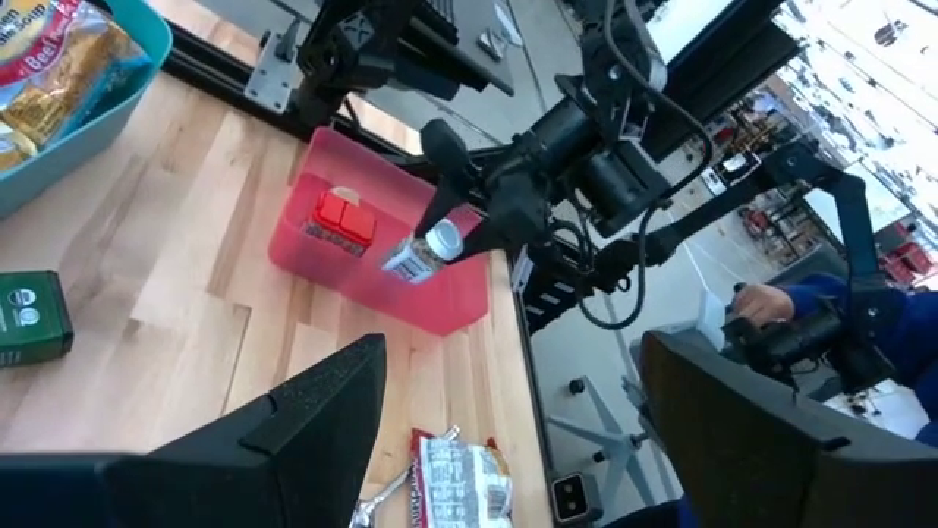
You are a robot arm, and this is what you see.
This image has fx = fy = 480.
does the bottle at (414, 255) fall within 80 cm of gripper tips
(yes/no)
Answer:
Yes.
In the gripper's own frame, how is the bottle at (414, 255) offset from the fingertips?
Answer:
Left: 7.2 cm, down: 9.9 cm, forward: 36.5 cm.
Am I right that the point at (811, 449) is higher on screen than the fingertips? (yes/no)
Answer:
No.
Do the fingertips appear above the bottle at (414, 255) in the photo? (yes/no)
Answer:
No.
